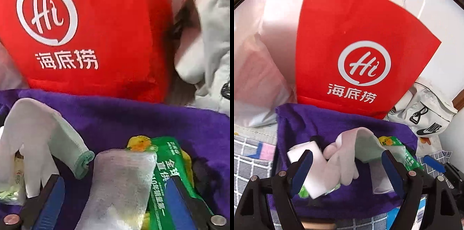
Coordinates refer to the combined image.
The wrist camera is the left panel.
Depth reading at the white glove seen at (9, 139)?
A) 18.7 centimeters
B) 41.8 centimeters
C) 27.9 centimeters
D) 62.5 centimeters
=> A)
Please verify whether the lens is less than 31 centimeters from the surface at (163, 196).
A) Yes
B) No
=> A)
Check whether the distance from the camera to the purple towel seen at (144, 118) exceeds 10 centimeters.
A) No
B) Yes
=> B)
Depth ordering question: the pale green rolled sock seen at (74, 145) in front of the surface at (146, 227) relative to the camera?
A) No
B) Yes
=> A)
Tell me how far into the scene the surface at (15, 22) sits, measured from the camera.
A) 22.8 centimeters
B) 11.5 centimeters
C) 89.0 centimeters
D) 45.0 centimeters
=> A)
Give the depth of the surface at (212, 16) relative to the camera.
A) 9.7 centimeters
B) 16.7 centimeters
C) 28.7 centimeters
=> B)
